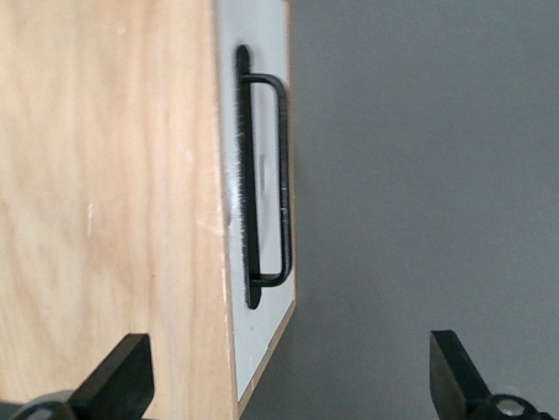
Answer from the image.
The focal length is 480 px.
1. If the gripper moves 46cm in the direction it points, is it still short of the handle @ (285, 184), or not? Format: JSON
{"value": false}
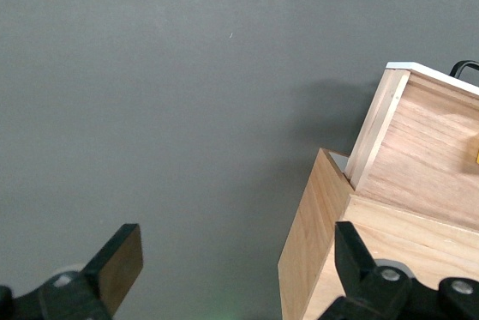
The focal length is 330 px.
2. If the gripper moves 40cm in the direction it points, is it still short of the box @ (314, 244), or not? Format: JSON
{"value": false}
